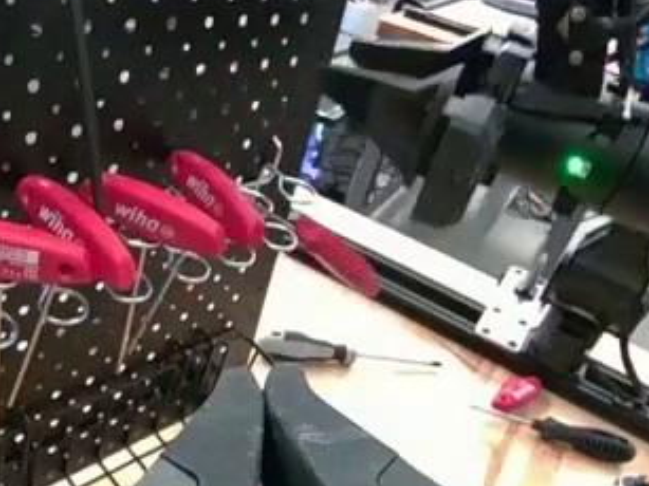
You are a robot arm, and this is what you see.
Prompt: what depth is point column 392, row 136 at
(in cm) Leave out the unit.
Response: 36.0

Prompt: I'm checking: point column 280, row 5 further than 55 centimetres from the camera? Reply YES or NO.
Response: NO

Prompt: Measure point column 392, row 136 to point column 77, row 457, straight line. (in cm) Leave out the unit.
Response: 29.8

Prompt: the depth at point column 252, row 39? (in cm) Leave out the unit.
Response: 36.9

